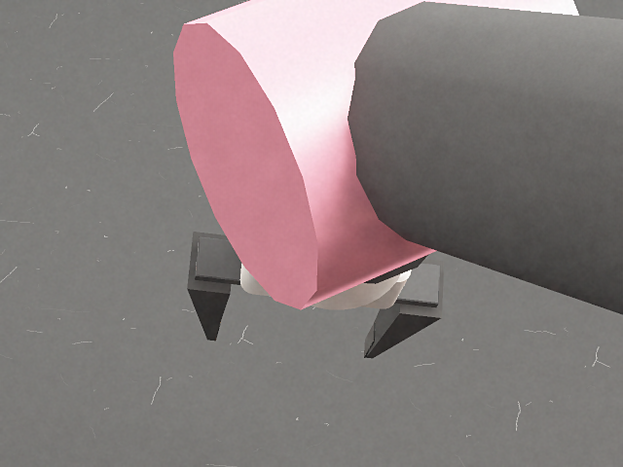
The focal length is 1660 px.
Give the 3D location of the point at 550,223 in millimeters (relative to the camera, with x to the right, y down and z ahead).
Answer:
(65, -3, 448)

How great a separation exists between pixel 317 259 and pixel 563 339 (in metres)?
0.50

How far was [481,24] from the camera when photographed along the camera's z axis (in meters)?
0.51

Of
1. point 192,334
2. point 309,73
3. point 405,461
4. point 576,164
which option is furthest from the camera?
point 192,334

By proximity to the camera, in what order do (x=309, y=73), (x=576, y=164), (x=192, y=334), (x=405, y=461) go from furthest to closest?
(x=192, y=334), (x=405, y=461), (x=309, y=73), (x=576, y=164)

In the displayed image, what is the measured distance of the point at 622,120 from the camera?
0.42 metres

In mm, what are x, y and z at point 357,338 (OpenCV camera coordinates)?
(29, 66, 1044)

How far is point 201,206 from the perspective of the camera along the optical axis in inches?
46.29

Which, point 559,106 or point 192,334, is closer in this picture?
point 559,106

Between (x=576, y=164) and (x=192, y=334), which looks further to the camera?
(x=192, y=334)

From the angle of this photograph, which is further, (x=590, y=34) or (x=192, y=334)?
(x=192, y=334)

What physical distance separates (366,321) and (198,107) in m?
0.47

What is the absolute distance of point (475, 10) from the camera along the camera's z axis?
531mm

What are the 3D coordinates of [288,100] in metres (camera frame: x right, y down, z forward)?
(-0.007, -0.043, 0.537)

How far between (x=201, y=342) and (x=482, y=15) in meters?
0.56

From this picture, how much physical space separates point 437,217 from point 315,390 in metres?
0.51

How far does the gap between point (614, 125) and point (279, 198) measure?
0.17 metres

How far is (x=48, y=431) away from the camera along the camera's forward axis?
3.292ft

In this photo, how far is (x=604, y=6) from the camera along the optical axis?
4.412 ft

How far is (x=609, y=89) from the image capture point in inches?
17.03

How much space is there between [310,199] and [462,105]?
0.07m

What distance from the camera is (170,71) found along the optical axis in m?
1.33

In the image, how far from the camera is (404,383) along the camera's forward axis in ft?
3.30
